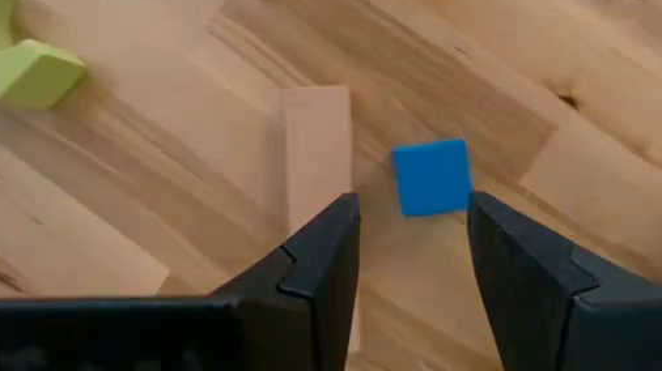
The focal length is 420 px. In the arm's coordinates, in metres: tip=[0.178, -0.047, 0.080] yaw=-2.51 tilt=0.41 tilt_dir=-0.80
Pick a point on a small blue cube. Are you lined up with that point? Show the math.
Small blue cube: at (429, 178)
Going straight down, the gripper lands at: (410, 188)
Offset right in the image ≈ 0.009 m
Offset up in the image ≈ 0.005 m
Image right, in the arm's axes = (cos(yaw), sin(yaw)) = (cos(-2.51), sin(-2.51)) = (-0.807, -0.590)
Image up, in the arm's axes = (-sin(yaw), cos(yaw)) = (0.590, -0.807)
Move = offset right · image right + offset up · image up = 0.009 · (-0.807, -0.590) + 0.005 · (0.590, -0.807) = (-0.004, -0.009) m
Target = tip + move = (0.178, -0.047) + (-0.004, -0.009) = (0.174, -0.056) m
Length of the move = √((-0.004)² + (-0.009)²) = 0.010 m
Lined up (within 0.02 m)? 0.010 < 0.02, so yes
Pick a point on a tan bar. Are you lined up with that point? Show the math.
Tan bar: at (315, 162)
Going straight down, the gripper lands at: (410, 188)
Offset right in the image ≈ -0.047 m
Offset up in the image ≈ 0.011 m
Image right, in the arm's axes = (cos(yaw), sin(yaw)) = (cos(-2.51), sin(-2.51)) = (-0.807, -0.590)
Image up, in the arm's axes = (-sin(yaw), cos(yaw)) = (0.590, -0.807)
Move = offset right · image right + offset up · image up = -0.047 · (-0.807, -0.590) + 0.011 · (0.590, -0.807) = (0.044, 0.019) m
Target = tip + move = (0.178, -0.047) + (0.044, 0.019) = (0.222, -0.028) m
Length of the move = √(0.044² + 0.019²) = 0.048 m
Lined up (within 0.02 m)? 0.048 ≥ 0.02, so no
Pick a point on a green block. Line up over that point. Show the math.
Green block: at (11, 50)
Going straight down, the gripper lands at: (410, 188)
Offset right in the image ≈ -0.174 m
Offset up in the image ≈ 0.059 m
Image right, in the arm's axes = (cos(yaw), sin(yaw)) = (cos(-2.51), sin(-2.51)) = (-0.807, -0.590)
Image up, in the arm's axes = (-sin(yaw), cos(yaw)) = (0.590, -0.807)
Move = offset right · image right + offset up · image up = -0.174 · (-0.807, -0.590) + 0.059 · (0.590, -0.807) = (0.175, 0.055) m
Target = tip + move = (0.178, -0.047) + (0.175, 0.055) = (0.353, 0.008) m
Length of the move = √(0.175² + 0.055²) = 0.183 m
Lined up before the move (within 0.02 m)? 0.183 ≥ 0.02, so no
